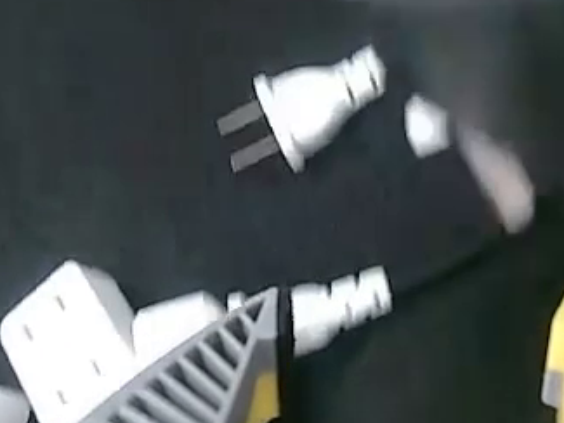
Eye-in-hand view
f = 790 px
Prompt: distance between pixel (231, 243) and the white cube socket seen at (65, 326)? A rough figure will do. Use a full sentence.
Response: Between pixel (231, 243) and the white cube socket seen at (65, 326), the distance is 50 millimetres.

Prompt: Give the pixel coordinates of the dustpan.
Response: I can't spot any dustpan.

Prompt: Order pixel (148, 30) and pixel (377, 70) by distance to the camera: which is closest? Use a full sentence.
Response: Comparing how far pixel (148, 30) and pixel (377, 70) are from the camera, the nearer is pixel (377, 70).

